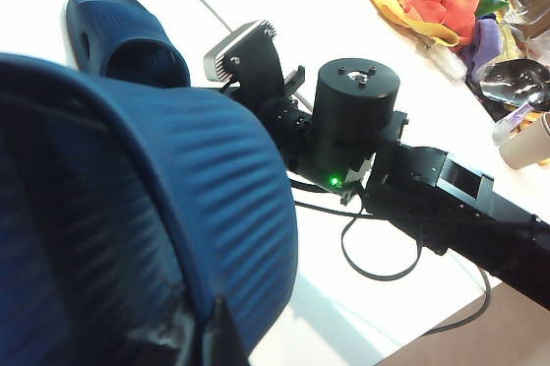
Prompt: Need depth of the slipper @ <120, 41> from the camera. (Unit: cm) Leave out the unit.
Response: 45.2

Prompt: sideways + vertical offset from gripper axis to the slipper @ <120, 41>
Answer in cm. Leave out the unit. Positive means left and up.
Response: (11.9, -6.1)

